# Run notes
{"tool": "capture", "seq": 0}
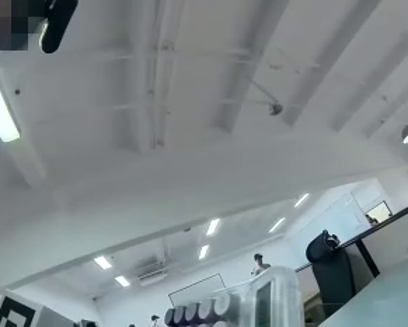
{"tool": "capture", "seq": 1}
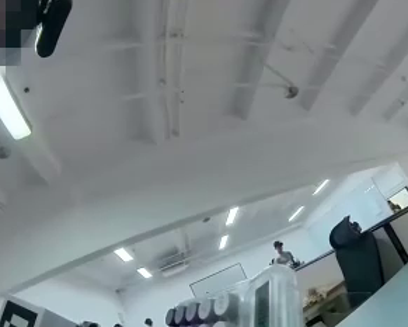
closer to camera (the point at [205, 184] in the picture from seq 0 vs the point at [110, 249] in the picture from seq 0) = point at [110, 249] in the picture from seq 0
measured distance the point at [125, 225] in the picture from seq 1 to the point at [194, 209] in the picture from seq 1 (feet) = 2.7
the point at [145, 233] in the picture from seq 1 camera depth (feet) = 8.0
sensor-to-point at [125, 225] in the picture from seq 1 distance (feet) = 8.1
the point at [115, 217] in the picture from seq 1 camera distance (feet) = 8.3
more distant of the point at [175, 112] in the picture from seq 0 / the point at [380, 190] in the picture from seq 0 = point at [380, 190] in the picture from seq 0
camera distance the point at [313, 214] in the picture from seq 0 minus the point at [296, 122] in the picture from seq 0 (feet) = 2.5
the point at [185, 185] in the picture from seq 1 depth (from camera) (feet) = 9.1
